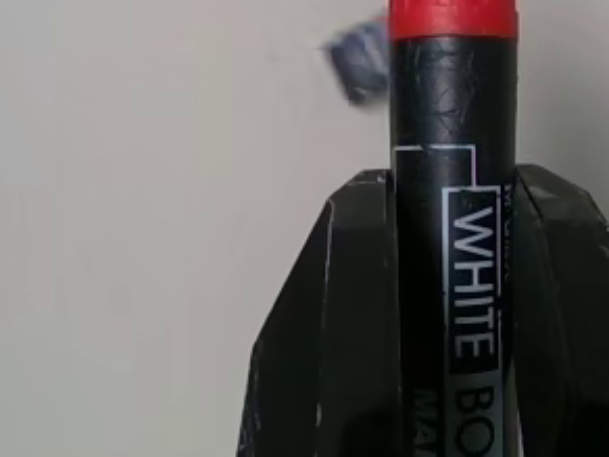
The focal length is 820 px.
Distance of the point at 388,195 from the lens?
10.8 cm.

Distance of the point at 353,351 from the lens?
It's about 8.4 cm away.

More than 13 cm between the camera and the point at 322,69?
Yes.

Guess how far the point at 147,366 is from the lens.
The depth is 21.9 cm.

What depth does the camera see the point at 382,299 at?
I'd say 9.0 cm.

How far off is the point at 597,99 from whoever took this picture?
The depth is 20.8 cm.

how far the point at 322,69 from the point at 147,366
Somewhere around 8.9 cm.

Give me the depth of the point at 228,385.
Maybe 21.7 cm.

